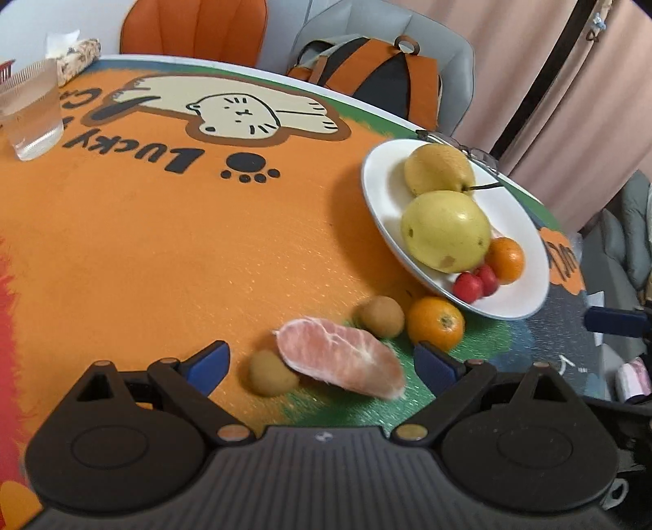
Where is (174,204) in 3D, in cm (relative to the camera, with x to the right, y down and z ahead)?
(-11.8, -5.3, 21.7)

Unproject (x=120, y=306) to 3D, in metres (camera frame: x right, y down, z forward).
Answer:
(-0.130, 0.023, 0.164)

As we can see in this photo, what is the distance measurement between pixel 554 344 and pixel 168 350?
13.47 inches

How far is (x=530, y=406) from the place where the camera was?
0.058 metres

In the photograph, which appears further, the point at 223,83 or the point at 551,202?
the point at 551,202

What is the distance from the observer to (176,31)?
65.4cm

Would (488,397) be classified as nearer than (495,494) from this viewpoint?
No

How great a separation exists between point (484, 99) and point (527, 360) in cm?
141.4

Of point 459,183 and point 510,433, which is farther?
point 459,183

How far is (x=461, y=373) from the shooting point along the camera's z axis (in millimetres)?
99

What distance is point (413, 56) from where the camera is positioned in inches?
22.05

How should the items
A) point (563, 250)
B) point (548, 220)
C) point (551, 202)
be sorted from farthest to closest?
point (551, 202) > point (548, 220) > point (563, 250)

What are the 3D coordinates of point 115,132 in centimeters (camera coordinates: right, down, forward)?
(-22.9, -15.4, 25.1)

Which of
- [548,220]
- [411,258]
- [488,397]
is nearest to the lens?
[488,397]

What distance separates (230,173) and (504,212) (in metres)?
0.286

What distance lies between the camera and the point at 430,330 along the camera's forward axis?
0.581 ft

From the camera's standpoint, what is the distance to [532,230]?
26.5 cm

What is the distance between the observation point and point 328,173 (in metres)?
0.281

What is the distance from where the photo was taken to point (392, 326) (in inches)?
7.27

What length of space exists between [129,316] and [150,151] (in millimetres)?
172

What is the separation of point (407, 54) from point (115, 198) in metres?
0.692

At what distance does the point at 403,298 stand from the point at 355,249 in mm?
53

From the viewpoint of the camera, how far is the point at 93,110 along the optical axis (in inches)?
10.48
